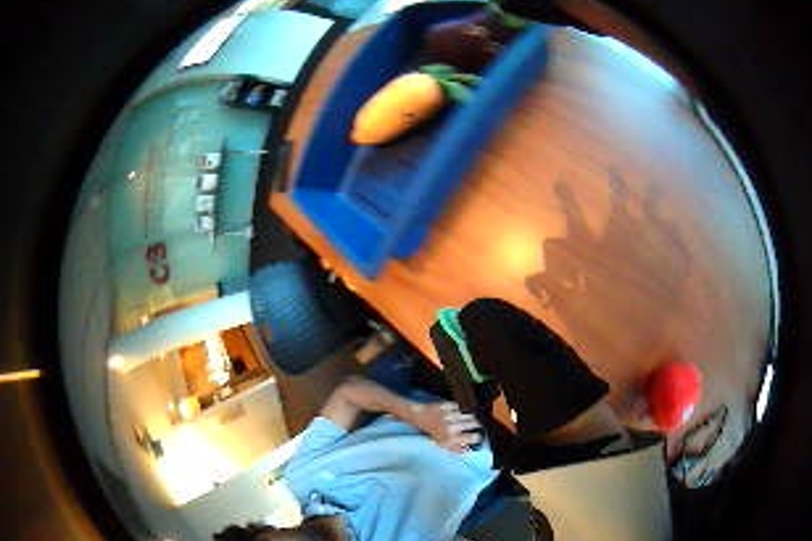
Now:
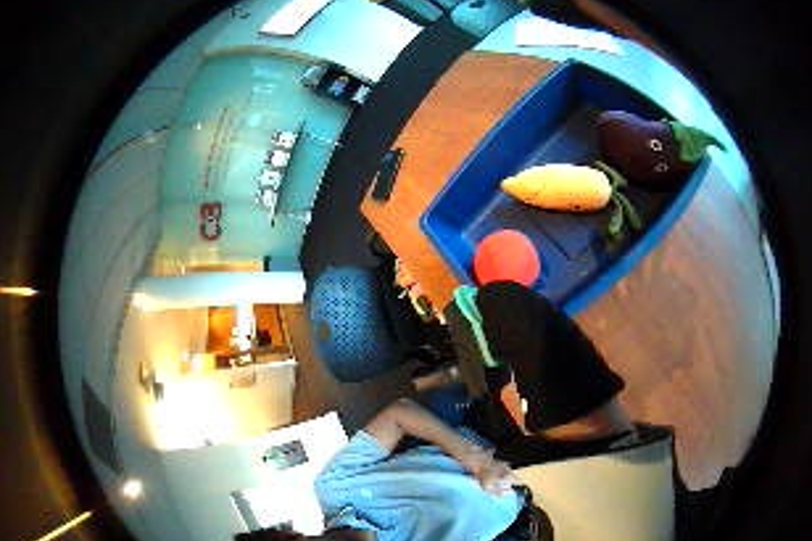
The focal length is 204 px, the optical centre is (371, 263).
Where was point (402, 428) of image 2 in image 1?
[353, 405]
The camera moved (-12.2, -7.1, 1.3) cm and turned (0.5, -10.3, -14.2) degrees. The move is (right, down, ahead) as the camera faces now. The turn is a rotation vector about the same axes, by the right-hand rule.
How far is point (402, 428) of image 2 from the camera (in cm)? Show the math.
Match in image 1: (353, 405)
Lens distortion: too large to triangulate
Depth by eye ≈ 38.7 cm
